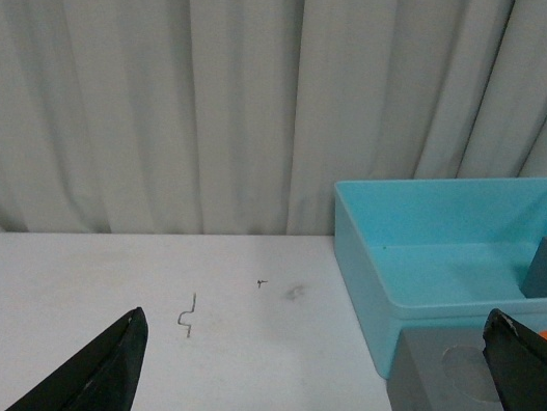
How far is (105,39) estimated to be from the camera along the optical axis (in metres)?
0.447

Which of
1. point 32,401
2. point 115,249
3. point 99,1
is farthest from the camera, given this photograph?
point 115,249

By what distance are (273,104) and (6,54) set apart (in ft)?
0.972

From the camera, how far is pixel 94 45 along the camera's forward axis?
1.475ft

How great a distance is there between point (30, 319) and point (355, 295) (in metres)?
0.365

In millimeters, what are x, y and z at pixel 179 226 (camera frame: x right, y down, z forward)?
(-137, 31, 601)

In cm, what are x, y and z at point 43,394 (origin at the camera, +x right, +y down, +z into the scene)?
(-3.9, 3.2, 6.8)

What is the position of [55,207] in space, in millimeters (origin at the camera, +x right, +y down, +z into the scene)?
(-306, 2, 575)

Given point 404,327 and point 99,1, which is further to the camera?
point 99,1

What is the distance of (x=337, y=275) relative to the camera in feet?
1.728

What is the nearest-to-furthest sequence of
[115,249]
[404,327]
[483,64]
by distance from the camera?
[404,327] < [483,64] < [115,249]

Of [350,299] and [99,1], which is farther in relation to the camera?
[350,299]

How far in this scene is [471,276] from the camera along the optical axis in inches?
20.80

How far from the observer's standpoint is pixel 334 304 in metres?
0.480

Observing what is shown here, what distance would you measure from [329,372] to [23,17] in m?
0.485

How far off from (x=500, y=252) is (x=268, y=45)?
420mm

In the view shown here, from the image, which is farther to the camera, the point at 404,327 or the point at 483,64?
the point at 483,64

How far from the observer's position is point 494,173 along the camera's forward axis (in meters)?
0.558

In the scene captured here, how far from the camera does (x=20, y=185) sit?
54.9cm

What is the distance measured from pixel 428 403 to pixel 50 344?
0.369m

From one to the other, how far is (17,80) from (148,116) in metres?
0.147

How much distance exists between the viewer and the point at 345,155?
20.90 inches

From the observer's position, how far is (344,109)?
0.494m
